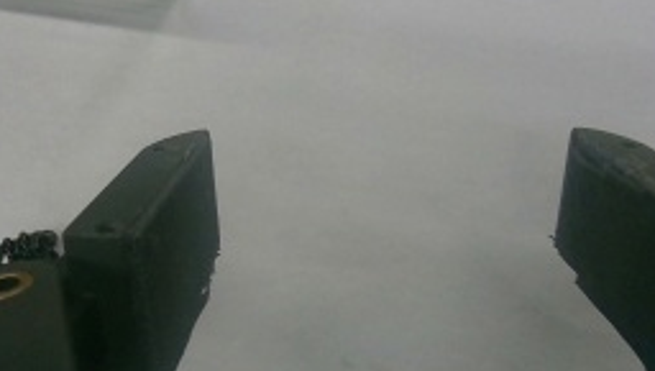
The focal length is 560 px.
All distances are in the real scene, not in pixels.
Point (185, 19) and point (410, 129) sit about 8 cm from each other.
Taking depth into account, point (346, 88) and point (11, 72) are 10 cm apart.
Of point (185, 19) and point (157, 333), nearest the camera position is point (157, 333).
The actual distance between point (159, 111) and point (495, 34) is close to 10 cm.
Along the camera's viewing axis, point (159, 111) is 15 cm out.
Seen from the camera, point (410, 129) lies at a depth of 14 cm.
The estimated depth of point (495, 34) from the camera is 15 cm.
